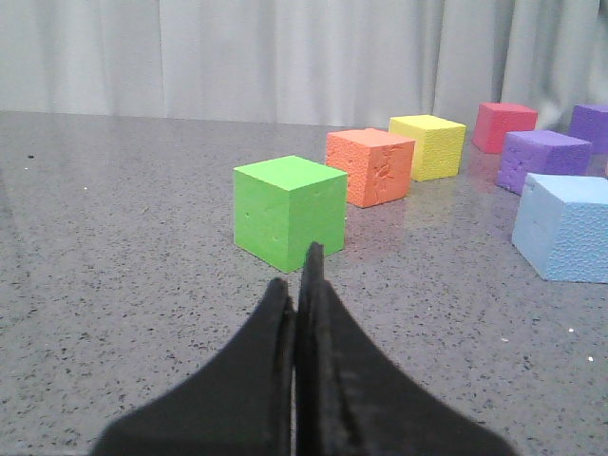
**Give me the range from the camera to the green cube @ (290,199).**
I'd say 301 mm.

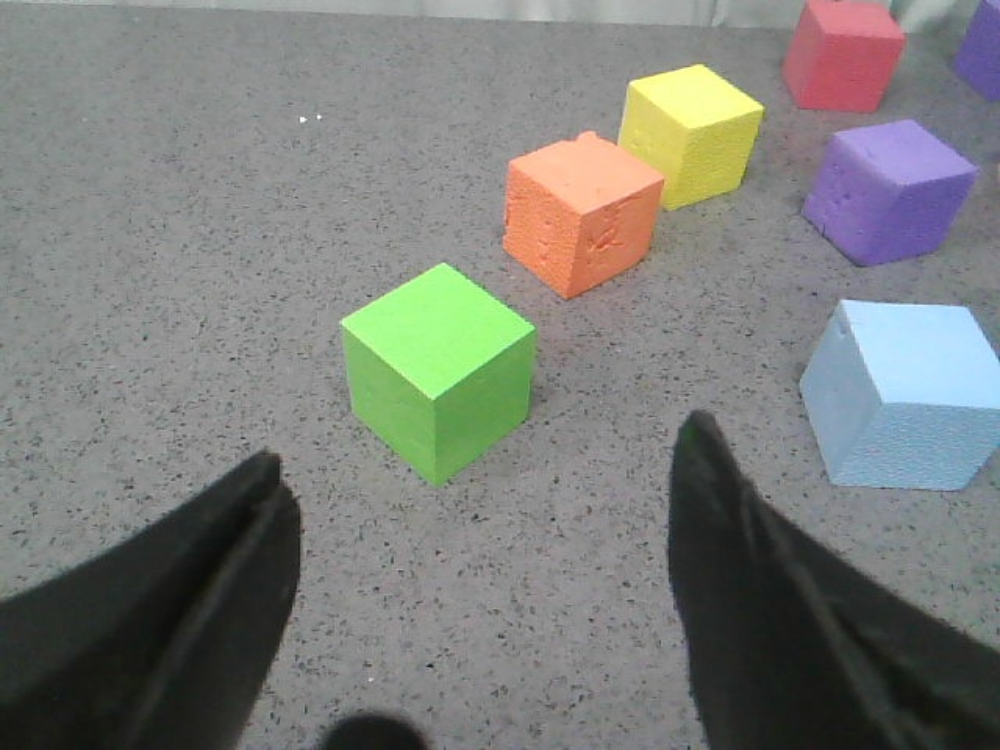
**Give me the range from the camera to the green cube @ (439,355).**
I'd say 313 mm.

